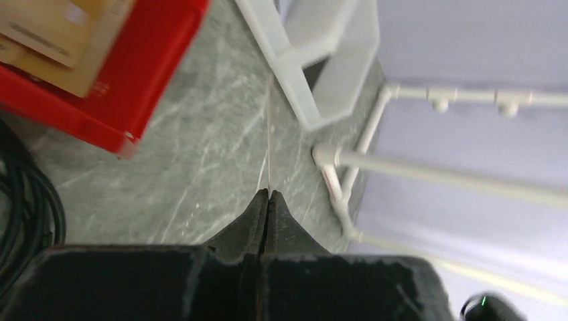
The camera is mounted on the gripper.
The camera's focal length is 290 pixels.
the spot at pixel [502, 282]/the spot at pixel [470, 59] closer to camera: spot at pixel [470, 59]
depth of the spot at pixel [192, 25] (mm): 192
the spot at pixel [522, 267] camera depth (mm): 737
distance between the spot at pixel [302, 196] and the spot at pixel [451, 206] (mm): 562
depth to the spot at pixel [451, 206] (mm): 832
